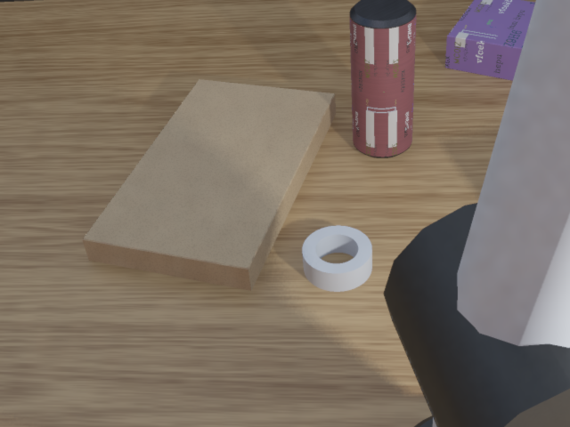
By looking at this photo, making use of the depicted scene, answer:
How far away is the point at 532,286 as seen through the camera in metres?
0.291

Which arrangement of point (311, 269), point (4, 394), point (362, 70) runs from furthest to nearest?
point (362, 70) → point (311, 269) → point (4, 394)

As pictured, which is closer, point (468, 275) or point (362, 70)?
point (468, 275)

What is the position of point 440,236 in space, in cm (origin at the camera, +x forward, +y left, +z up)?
(36.0, -6.8, -1.0)

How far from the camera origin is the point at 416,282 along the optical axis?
35.9 cm

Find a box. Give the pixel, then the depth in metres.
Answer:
(215, 184), 0.673 metres

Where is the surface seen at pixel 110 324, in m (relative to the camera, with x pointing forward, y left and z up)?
(0.596, 0.128, -0.081)

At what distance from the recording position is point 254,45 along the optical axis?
89.2cm

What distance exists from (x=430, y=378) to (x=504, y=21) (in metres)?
0.563

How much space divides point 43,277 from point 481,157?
38.2cm

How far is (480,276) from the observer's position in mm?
312

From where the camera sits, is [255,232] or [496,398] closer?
[496,398]

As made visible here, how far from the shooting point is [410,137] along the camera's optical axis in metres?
0.718

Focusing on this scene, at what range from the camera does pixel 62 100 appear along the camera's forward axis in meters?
0.837

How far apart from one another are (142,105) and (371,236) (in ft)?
0.987

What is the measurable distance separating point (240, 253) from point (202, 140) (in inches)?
6.10

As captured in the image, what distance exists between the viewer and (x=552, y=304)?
29.1 cm

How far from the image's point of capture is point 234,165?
0.690 m

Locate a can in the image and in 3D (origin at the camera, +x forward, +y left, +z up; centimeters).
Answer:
[382, 76], at (66.2, -7.9, 11.1)
